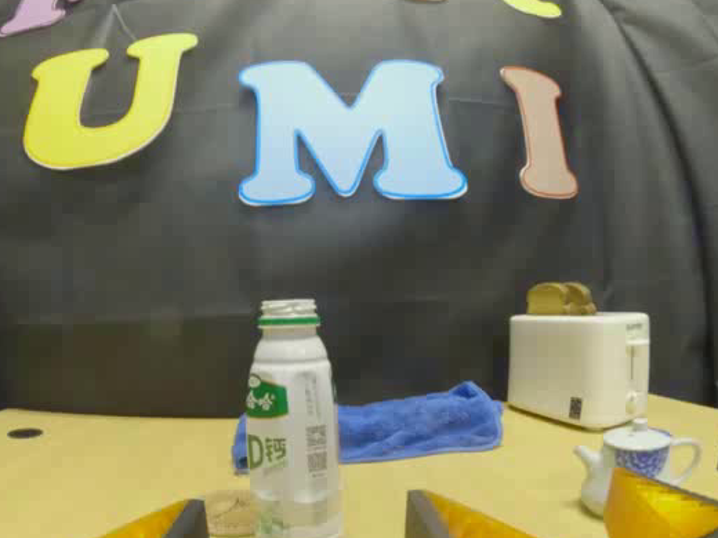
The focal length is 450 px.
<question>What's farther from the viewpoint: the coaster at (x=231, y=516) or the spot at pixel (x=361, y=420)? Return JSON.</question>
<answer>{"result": "spot at pixel (x=361, y=420)"}</answer>
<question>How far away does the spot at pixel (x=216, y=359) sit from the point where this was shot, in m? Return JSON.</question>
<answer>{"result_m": 0.665}</answer>
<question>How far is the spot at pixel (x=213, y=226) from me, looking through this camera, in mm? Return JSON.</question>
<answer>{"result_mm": 671}</answer>
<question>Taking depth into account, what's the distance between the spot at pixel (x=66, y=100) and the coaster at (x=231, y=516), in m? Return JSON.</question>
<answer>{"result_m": 0.810}</answer>
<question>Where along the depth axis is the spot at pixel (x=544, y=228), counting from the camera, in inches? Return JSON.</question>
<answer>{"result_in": 30.7}</answer>
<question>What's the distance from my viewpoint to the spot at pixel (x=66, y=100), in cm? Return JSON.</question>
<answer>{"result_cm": 64.0}</answer>
